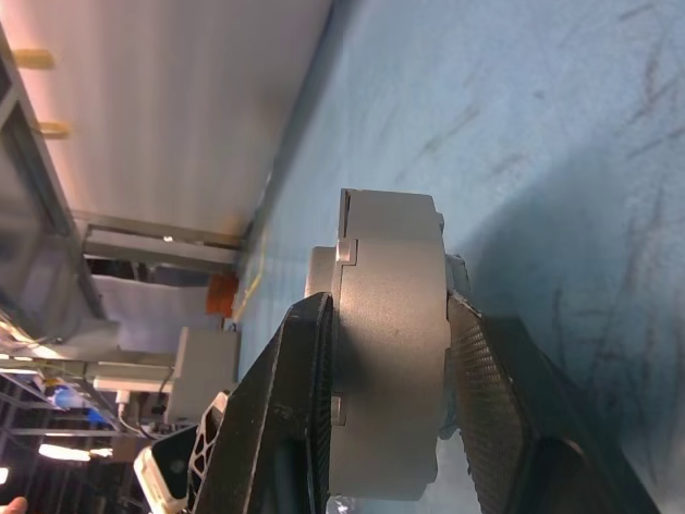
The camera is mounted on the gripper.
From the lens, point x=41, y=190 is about 64.9cm away.
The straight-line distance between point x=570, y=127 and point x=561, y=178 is 1.7cm.
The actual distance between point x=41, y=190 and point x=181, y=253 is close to 41.5cm.
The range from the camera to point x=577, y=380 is 12.1cm.
